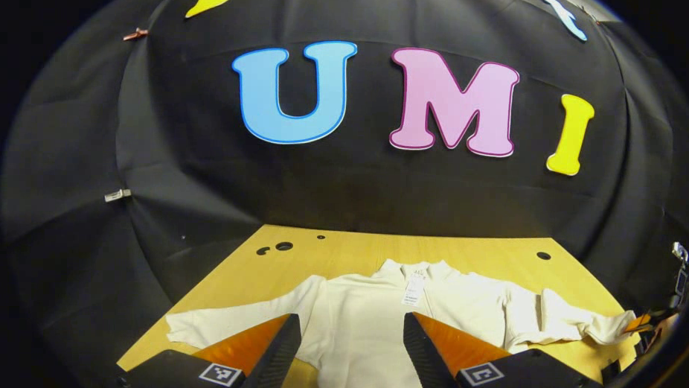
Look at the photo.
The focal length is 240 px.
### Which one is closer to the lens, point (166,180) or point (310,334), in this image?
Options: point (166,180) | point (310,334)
point (310,334)

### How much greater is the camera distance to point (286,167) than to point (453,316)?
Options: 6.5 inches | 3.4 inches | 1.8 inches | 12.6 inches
12.6 inches

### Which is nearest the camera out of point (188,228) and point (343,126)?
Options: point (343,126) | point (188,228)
point (343,126)

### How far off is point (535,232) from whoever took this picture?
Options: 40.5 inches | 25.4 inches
25.4 inches

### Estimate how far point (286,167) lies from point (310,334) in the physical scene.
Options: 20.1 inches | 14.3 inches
20.1 inches

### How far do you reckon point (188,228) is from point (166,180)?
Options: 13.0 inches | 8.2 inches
8.2 inches

